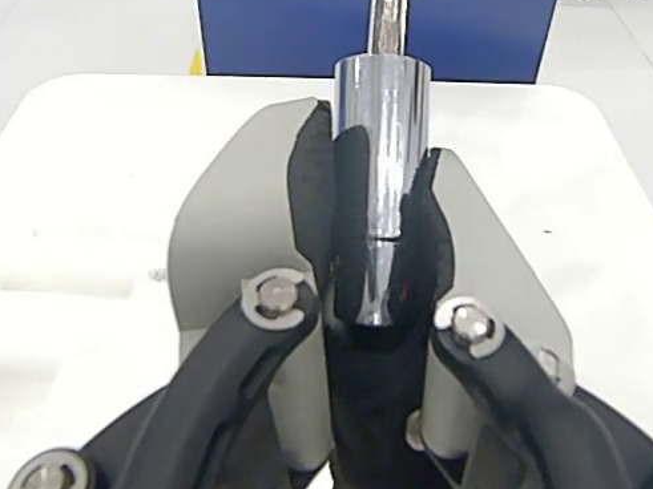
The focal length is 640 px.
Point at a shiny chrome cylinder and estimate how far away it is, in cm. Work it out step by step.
Pixel: (381, 91)
Endpoints: (371, 324), (383, 53)
Apparent size = √((383 - 371)² + (324 - 53)²) = 271 px
True size ≈ 5.0 cm
Depth = focal length × true size / apparent size = 640 × 5.0 / 271 = 11.8 cm
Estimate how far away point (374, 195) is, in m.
0.116
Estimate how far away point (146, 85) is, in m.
0.663
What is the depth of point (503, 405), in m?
0.079
